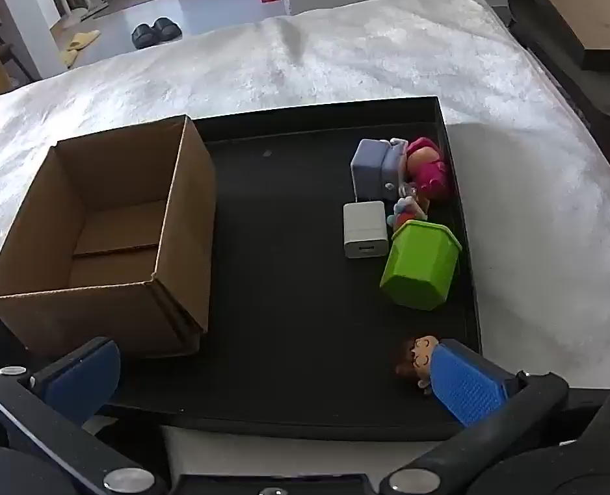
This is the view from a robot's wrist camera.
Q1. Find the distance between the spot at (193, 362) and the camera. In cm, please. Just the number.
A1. 35.5

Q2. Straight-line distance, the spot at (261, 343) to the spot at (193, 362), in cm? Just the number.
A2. 5.4

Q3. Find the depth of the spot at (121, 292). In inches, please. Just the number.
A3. 11.4

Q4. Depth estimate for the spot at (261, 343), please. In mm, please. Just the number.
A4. 357

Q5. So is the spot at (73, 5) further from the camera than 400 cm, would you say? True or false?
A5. False.

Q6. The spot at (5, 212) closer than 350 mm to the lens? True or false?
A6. False.

